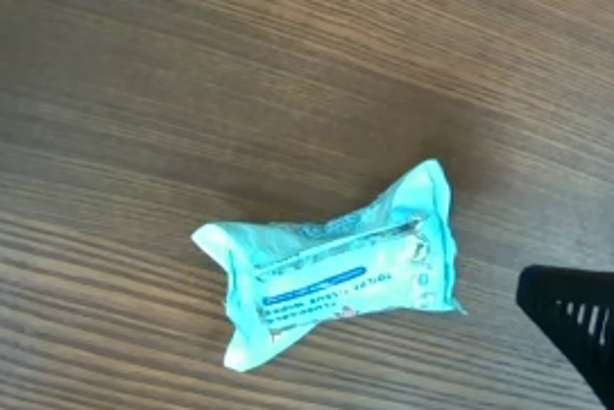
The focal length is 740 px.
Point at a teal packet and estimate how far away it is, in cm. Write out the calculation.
Location: (361, 263)
Opposite edges: (227, 295), (452, 234)
Apparent span = sqrt((452 - 227)**2 + (295 - 234)**2) = 233 px
True span ~ 10.9 cm
Depth = focal length * true span / apparent span = 740 * 10.9 / 233 = 34.6 cm
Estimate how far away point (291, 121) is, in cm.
36.5
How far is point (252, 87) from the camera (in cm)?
35.8
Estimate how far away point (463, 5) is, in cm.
38.3
